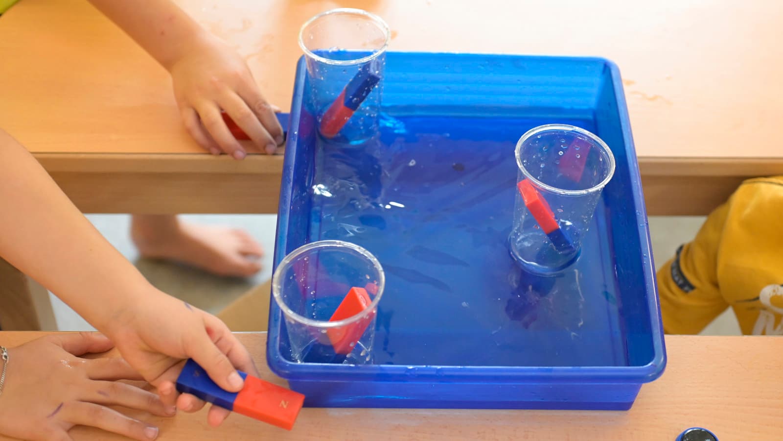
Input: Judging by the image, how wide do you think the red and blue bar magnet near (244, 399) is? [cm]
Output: About 2.4 cm across.
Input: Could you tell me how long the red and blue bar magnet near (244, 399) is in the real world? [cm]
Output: That's around 8.0 cm.
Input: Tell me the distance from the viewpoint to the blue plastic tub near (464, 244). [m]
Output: Approximately 0.713 m.
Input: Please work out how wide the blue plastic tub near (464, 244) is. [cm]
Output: Something like 31.1 cm.
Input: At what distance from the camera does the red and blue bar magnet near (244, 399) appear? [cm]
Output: It's roughly 60.0 cm from the lens.
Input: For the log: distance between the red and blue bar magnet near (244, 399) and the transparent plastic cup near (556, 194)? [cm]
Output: Just about 26.0 cm.
